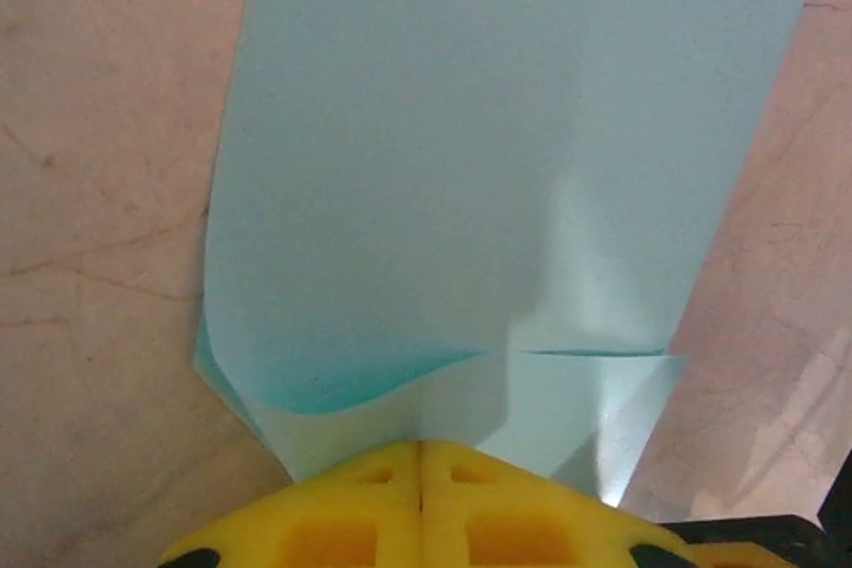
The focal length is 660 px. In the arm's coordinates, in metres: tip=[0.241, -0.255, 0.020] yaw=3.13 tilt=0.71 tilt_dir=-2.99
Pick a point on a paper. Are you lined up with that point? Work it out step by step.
Paper: at (515, 34)
Going straight down, the gripper lands at: (404, 465)
Gap right in the image ≈ 0.017 m
Gap up in the image ≈ 0.060 m
Image right, in the arm's axes = (cos(yaw), sin(yaw)) = (cos(3.13), sin(3.13)) = (-1.000, 0.012)
Image up, in the arm's axes = (-sin(yaw), cos(yaw)) = (-0.012, -1.000)
Move = gap right × image right + gap up × image up = 0.017 × (-1.000, 0.012) + 0.060 × (-0.012, -1.000) = (-0.018, -0.060) m
New position = tip + move = (0.241, -0.255) + (-0.018, -0.060) = (0.223, -0.315) m
Distance to move = √((-0.018)² + (-0.060)²) = 0.063 m
Lined up (within 0.02 m)? 0.063 ≥ 0.02, so no
